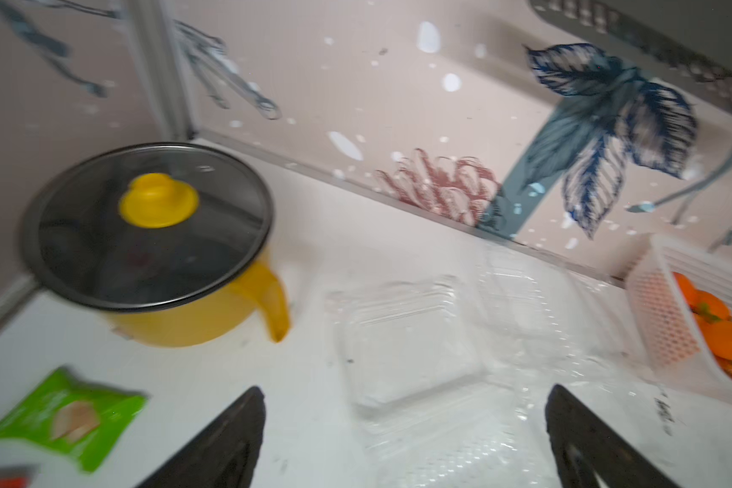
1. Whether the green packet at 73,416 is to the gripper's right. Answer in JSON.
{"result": false}
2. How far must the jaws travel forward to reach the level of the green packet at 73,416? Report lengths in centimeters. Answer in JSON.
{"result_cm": 8.8}
